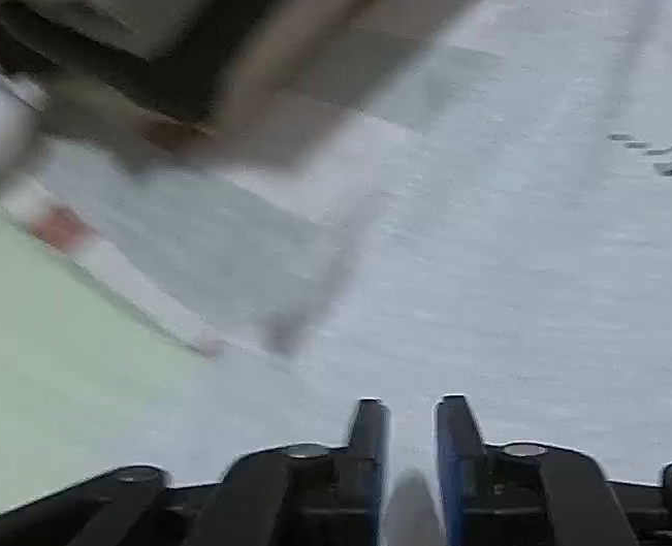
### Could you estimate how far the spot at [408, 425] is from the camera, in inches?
8.7 inches

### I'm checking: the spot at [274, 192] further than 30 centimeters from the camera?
yes

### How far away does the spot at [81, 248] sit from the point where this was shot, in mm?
395 millimeters

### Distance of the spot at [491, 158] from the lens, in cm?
30.6 centimeters

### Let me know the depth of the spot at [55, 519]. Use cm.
7.8 centimeters

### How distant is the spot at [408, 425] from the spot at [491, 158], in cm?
13.2 centimeters

